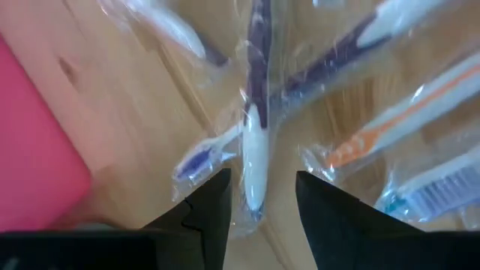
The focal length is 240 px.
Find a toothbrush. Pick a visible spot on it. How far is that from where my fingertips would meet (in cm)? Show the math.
Where the fingertips would meet: at (264, 179), depth ≈ 11.0 cm
Toothbrush: at (437, 97), depth ≈ 10.0 cm
Ahead = object depth - fingertip depth = 10.0 - 11.0 = -1.0 cm
Right of the fingertips ≈ 7.1 cm
Down from the fingertips ≈ -3.5 cm
Total distance = √(ahead² + right² + down²) = √((-1.0)² + 7.1² + (-3.5)²) = 8.0 cm
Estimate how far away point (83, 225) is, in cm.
20.3
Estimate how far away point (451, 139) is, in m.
0.104
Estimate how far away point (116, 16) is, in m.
0.134
